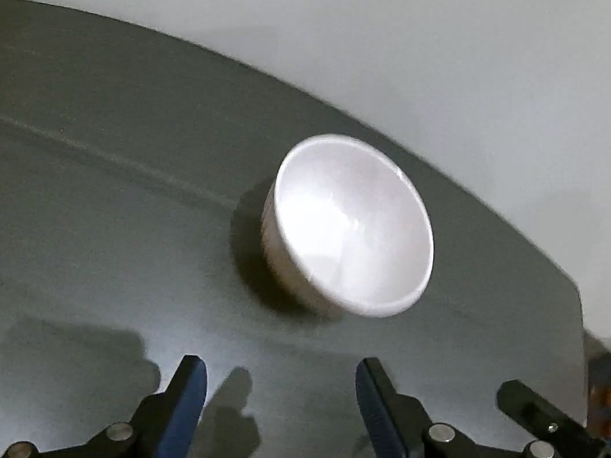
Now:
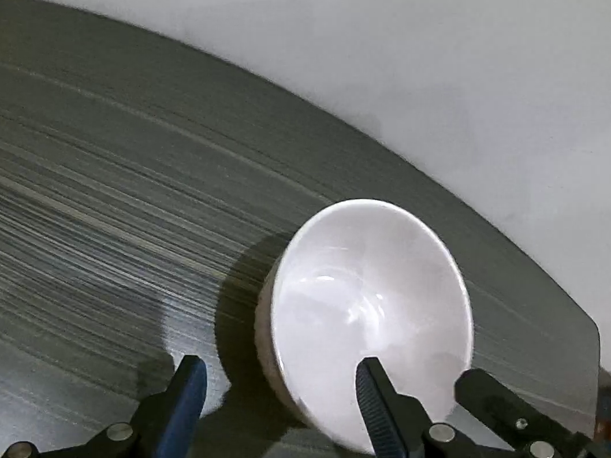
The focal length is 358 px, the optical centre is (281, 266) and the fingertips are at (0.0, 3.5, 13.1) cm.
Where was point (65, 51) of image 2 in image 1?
[88, 46]
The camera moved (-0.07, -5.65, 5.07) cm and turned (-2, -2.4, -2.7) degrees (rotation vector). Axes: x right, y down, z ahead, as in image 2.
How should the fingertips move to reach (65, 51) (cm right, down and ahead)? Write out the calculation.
In image 1: (88, 46)
Lens distortion: large, but it has little effect on this depth
Without the rotation = (88, 46) rotated by (2, 2.4, 2.7) degrees = (114, 25)
Disparity in x = 114 - 65 = 49 px
Pixels from centre = 114 - 281 = -167 px
Depth = (focal length * move right - pixels from centre * move ahead) / disparity = (358 * (-0.07) - (-167) * 5.07) / 49 = (-25.06 - (-846.69)) / 49 = 821.63 / 49 = 16.8 cm
Right of the camera: about -13.9 cm
Down from the camera: about -13.8 cm
Offset = (right, down, depth) - fingertips = (-13.9, -13.8, 16.8) - (0.0, 3.5, 13.1) = (-13.9, -17.3, 3.7) cm
Between the fingers? no
